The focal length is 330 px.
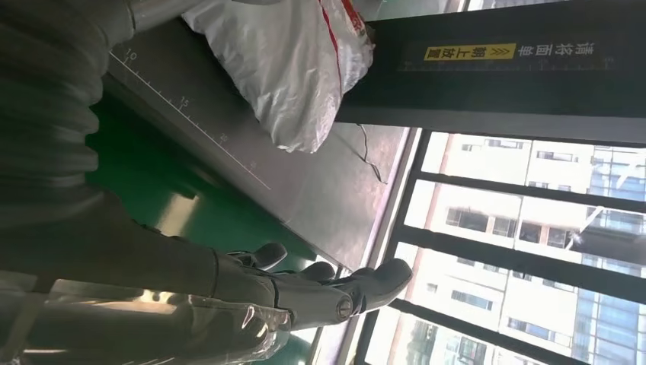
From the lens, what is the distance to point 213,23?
22.6cm

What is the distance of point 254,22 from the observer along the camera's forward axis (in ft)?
0.756
